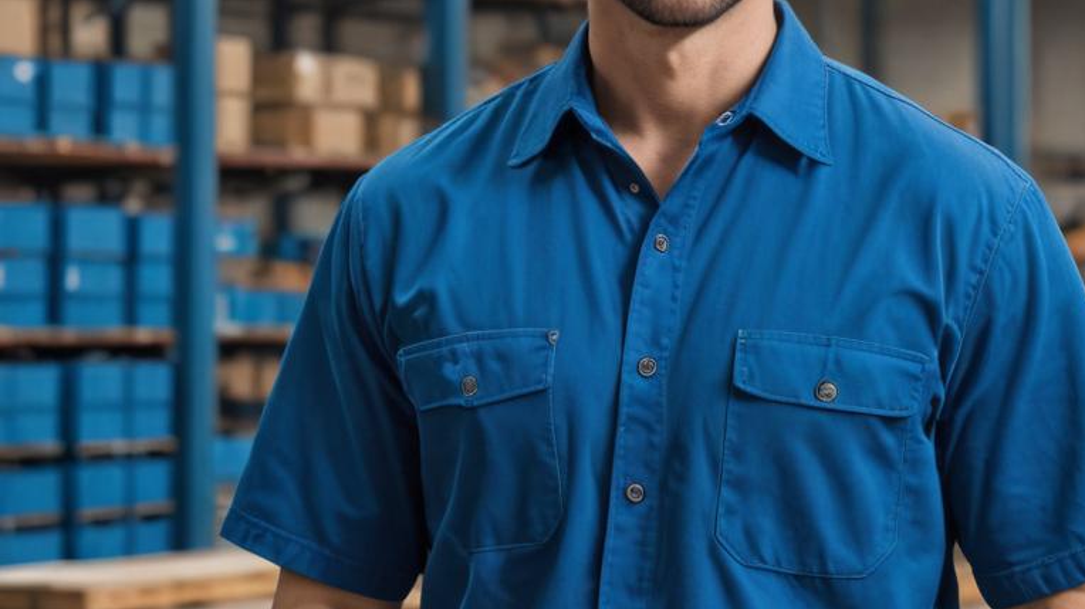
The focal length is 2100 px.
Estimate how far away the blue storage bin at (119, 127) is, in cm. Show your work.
Edges: (98, 127), (145, 127)
True size ≈ 20.8 cm
Apparent size = 145 − 98 = 47 px
Depth = focal length × true size ÷ apparent size = 2100 × 20.8 ÷ 47 = 929.4 cm
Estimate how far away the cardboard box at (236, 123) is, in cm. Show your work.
Edges: (234, 94), (234, 153)
True size ≈ 28.1 cm
Apparent size = 153 − 94 = 59 px
Depth = focal length × true size ÷ apparent size = 2100 × 28.1 ÷ 59 = 1000.2 cm
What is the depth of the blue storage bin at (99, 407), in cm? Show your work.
Edges: (96, 360), (96, 443)
True size ≈ 36.8 cm
Apparent size = 443 − 360 = 83 px
Depth = focal length × true size ÷ apparent size = 2100 × 36.8 ÷ 83 = 931.1 cm
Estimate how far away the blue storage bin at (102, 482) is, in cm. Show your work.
Edges: (68, 482), (130, 482)
True size ≈ 27.7 cm
Apparent size = 130 − 68 = 62 px
Depth = focal length × true size ÷ apparent size = 2100 × 27.7 ÷ 62 = 938.2 cm
